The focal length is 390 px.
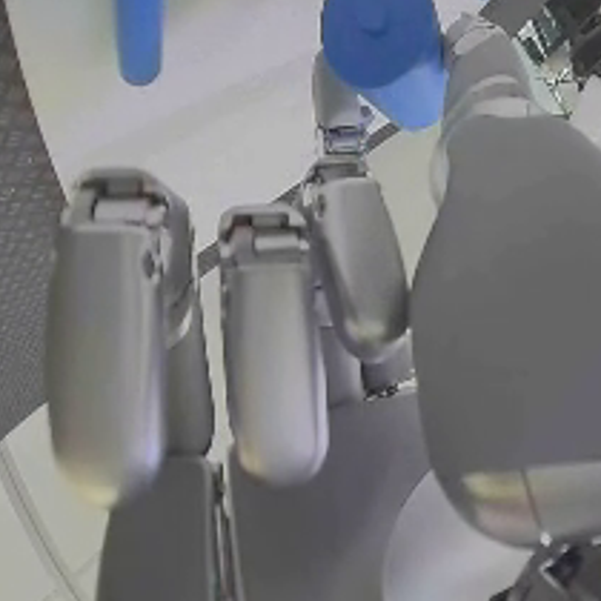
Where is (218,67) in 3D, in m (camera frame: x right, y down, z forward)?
(-0.038, -0.076, 0.153)

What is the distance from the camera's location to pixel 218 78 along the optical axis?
161 millimetres

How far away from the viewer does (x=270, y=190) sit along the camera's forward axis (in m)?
0.374

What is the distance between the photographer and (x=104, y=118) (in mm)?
137

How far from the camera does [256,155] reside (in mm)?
266

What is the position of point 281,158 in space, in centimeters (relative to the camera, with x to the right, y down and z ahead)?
(-1.7, -9.1, 31.2)

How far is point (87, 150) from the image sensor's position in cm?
14.6

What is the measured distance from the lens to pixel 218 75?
15.8 cm

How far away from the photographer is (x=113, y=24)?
102mm

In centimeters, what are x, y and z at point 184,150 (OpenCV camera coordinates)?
(-6.2, -5.8, 19.5)

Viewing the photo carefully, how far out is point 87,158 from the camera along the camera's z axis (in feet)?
0.493

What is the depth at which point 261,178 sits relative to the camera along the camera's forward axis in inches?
12.67
